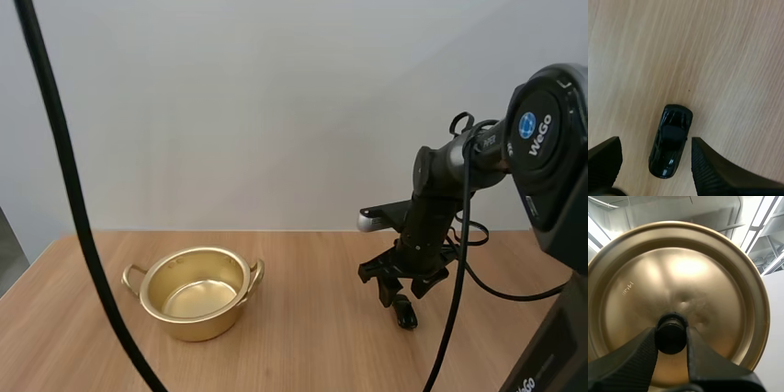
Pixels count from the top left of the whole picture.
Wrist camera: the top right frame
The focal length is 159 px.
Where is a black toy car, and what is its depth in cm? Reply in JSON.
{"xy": [670, 140], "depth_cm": 13.6}
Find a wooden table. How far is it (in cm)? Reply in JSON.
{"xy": [738, 61], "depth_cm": 14.4}
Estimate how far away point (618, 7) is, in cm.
13.7
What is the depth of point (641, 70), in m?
0.147
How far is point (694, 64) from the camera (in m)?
0.145
